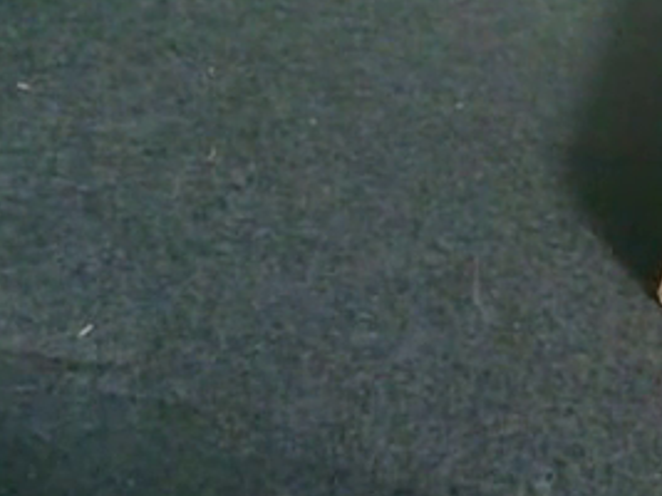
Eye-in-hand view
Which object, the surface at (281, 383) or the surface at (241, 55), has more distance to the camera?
surface at (241, 55)
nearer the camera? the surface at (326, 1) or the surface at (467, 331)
surface at (467, 331)
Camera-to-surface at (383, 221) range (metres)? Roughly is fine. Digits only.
0.26
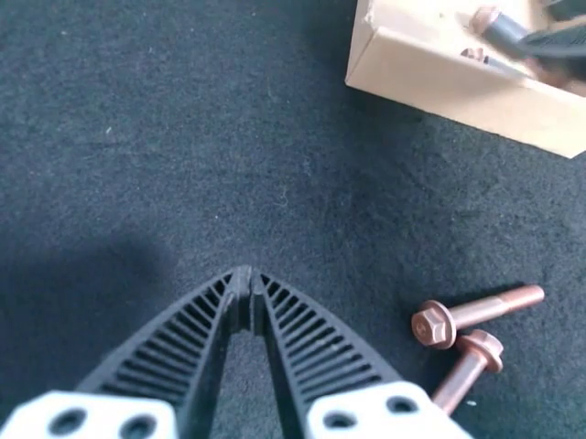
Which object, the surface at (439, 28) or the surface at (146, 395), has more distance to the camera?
surface at (439, 28)
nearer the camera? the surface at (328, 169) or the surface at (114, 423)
surface at (114, 423)
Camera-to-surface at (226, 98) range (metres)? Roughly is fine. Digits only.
0.22
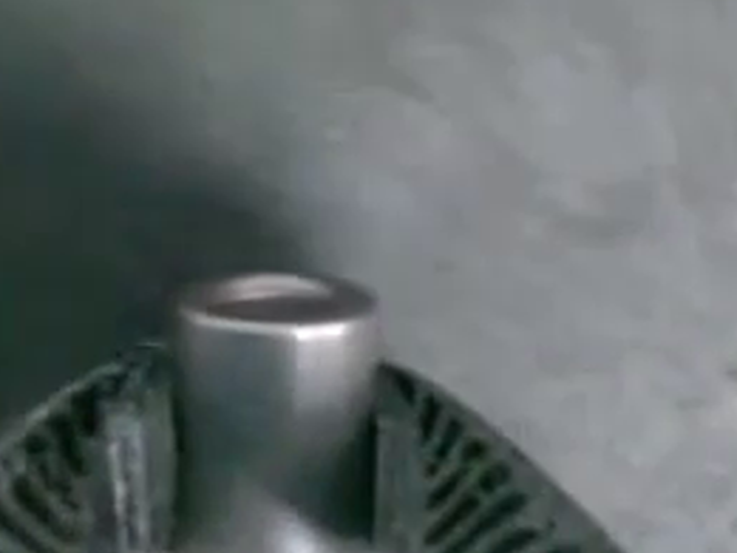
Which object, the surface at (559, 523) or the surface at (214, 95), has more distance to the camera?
surface at (214, 95)
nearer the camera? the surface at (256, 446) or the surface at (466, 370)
surface at (256, 446)
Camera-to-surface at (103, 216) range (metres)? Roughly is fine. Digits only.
0.15
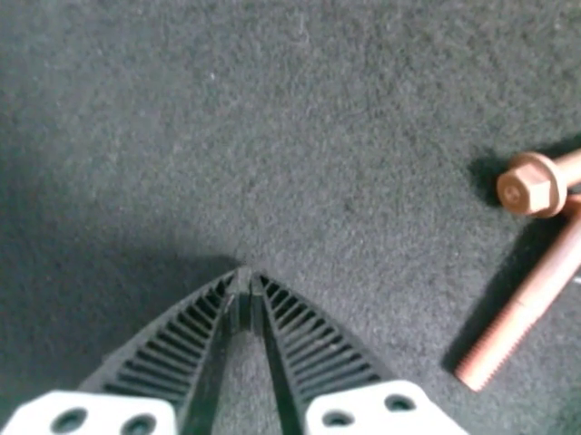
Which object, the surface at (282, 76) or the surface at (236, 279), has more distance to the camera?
surface at (282, 76)
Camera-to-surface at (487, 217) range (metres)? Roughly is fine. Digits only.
0.15
